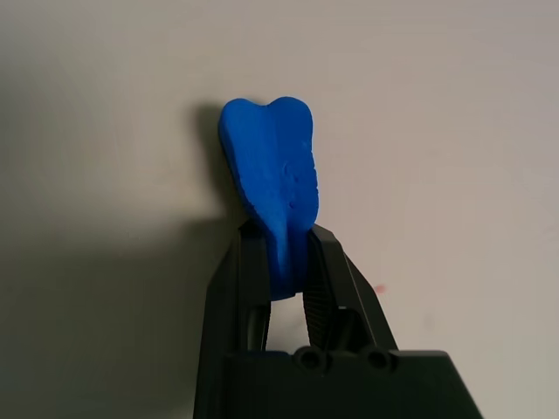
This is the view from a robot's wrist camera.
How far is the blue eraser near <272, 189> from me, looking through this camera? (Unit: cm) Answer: Roughly 11.8 centimeters.
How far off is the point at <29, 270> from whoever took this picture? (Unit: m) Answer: Roughly 0.122 meters.
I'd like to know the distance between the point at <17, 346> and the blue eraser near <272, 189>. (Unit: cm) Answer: Roughly 10.6 centimeters.
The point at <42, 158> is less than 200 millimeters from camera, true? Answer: Yes.
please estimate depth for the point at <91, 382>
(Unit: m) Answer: Roughly 0.126 meters.
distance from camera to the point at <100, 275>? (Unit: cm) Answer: Roughly 12.7 centimeters.
